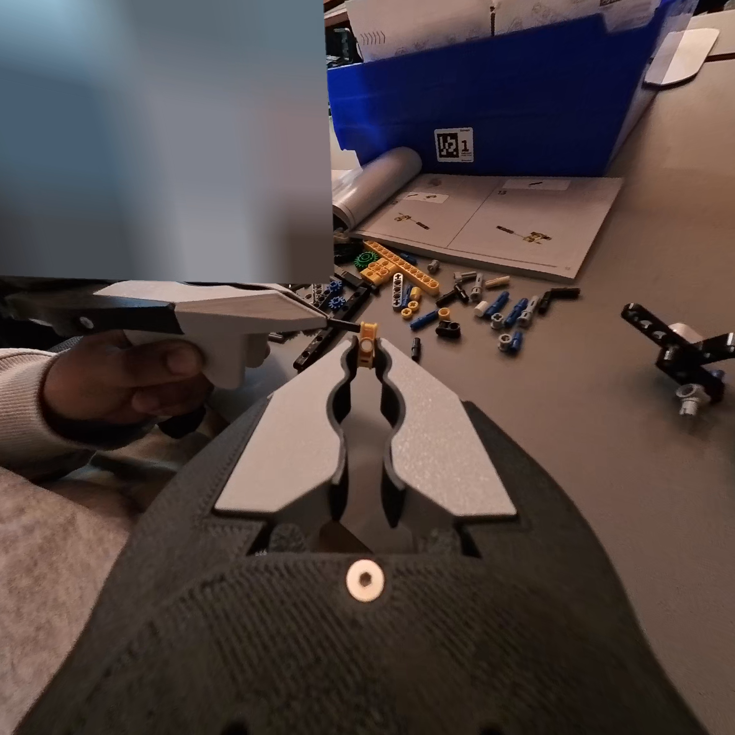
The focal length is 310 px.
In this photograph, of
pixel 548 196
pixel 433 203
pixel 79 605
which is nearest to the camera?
pixel 79 605

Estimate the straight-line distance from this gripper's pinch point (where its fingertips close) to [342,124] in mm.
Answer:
334

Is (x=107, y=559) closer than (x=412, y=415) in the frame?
No

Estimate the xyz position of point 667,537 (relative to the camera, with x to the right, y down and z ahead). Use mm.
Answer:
(115, 65, 118)

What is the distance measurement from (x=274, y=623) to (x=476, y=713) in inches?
1.12

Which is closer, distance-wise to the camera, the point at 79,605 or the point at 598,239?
the point at 79,605

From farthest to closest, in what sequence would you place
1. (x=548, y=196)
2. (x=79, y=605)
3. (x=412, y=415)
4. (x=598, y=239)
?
(x=548, y=196)
(x=598, y=239)
(x=79, y=605)
(x=412, y=415)

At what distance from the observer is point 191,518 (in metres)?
0.063

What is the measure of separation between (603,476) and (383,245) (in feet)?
0.766

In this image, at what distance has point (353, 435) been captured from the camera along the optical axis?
178 mm

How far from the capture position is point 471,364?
0.613 ft

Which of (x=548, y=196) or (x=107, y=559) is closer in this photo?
(x=107, y=559)

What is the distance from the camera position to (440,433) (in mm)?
83

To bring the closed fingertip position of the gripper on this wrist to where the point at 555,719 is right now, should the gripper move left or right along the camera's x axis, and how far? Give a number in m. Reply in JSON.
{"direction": "right", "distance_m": 0.023}

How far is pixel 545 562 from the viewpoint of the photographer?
5.6cm

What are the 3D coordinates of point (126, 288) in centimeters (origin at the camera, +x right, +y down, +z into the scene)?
(-11.3, -3.7, 14.4)

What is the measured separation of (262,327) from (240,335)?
1.5 cm

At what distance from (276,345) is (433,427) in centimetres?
18.4

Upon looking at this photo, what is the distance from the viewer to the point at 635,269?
0.196 m

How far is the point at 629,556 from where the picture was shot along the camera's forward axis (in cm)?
11.8

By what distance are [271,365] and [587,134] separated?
0.299 m

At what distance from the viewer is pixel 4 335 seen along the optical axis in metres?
0.498

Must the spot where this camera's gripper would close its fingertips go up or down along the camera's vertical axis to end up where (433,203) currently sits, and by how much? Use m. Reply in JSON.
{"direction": "up", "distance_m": 0.141}

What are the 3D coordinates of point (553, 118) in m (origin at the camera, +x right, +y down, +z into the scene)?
(0.145, -0.194, 0.241)

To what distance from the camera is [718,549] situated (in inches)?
4.44

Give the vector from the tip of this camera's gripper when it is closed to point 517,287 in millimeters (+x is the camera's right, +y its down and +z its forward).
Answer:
(104, -41, 61)

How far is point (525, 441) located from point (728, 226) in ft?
0.665
